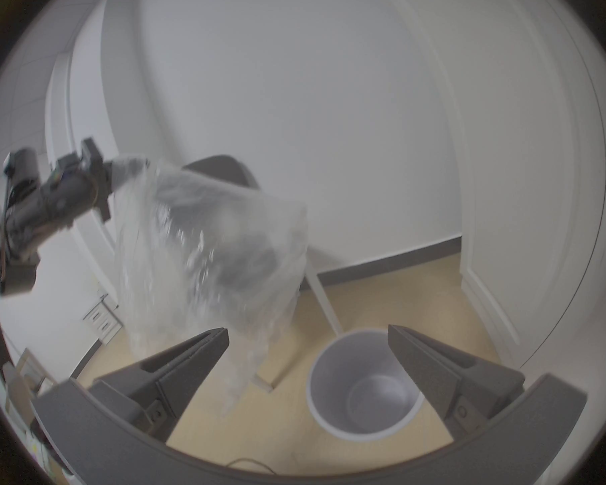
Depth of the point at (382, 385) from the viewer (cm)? Approximately 37.9 cm.
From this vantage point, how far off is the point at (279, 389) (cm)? 49.2 cm.
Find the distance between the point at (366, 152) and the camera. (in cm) 57.1 cm or so.
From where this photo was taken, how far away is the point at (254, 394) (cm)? Around 49.5 cm.
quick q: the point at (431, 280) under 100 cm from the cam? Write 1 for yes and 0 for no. 1
